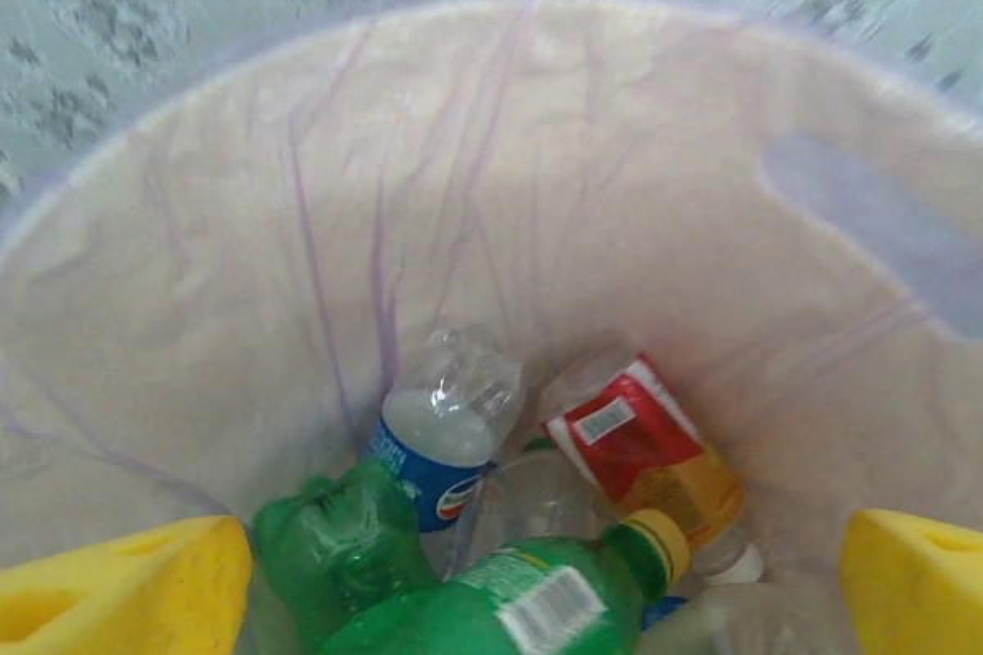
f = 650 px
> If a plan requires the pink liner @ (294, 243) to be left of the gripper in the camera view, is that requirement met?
Yes
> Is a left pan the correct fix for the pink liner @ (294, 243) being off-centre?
Yes
